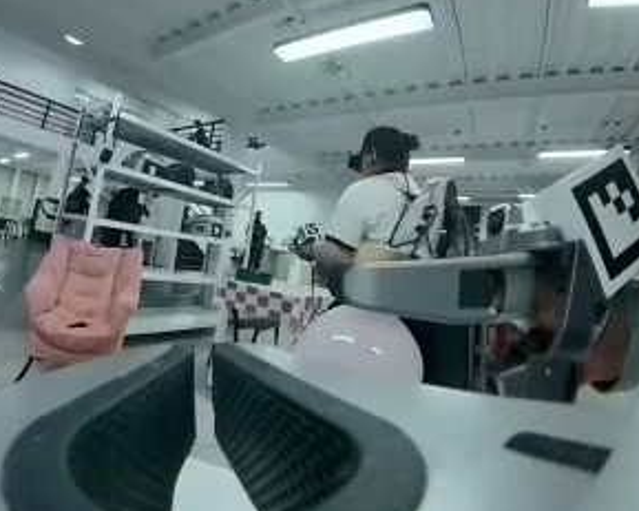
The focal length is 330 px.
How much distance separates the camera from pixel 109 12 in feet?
6.46

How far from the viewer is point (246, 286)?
2075 millimetres

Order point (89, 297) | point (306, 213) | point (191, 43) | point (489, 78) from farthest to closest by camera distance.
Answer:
point (306, 213) > point (489, 78) > point (191, 43) > point (89, 297)

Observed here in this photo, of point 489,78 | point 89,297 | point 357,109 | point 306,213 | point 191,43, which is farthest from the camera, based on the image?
point 306,213

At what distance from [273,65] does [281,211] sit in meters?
2.55

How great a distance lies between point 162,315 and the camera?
117.98 inches

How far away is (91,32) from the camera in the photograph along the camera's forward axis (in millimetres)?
2031

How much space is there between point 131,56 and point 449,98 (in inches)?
130.54

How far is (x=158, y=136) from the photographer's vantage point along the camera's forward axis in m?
2.37

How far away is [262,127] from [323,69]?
192.4cm

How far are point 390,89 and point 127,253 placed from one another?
3164 millimetres

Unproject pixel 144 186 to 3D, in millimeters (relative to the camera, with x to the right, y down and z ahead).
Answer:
(-1514, -578, 2614)

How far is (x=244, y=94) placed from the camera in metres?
3.69

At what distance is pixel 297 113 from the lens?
4.05 metres

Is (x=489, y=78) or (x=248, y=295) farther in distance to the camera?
(x=489, y=78)

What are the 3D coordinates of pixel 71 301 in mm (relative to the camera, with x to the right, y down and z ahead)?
(-1407, 342, 1621)

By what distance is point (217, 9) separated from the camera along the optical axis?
2.14 metres

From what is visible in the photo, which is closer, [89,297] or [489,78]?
[89,297]

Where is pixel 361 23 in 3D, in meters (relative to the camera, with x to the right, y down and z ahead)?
(0.367, -1.473, 1.930)

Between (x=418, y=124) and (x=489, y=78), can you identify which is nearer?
(x=489, y=78)

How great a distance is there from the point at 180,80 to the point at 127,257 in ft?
7.57

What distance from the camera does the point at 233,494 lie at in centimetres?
45.3

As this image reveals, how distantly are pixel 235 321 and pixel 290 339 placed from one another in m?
0.70
